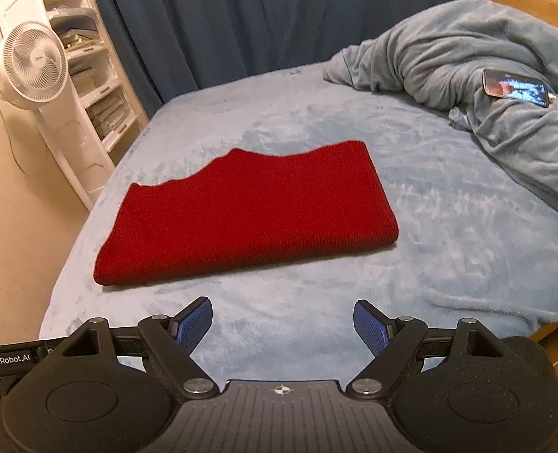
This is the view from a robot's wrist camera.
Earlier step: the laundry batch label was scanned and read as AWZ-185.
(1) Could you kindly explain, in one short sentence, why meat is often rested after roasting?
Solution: Resting helps the meat hold on to its juices when it is cut.
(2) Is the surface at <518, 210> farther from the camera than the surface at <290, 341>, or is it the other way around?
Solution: the surface at <518, 210>
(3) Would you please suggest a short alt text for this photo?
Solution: Robot gripper facing red cloth on bed
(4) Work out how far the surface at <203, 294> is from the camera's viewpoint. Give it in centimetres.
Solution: 39.3 cm
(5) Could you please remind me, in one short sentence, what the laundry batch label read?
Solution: The laundry batch label read AWZ-185.
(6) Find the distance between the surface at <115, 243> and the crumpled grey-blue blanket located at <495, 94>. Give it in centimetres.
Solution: 80.4 cm
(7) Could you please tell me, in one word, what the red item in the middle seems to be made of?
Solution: Fabric
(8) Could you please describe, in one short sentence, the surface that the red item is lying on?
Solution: It is lying on what looks like a bed with a light blue-grey cover.
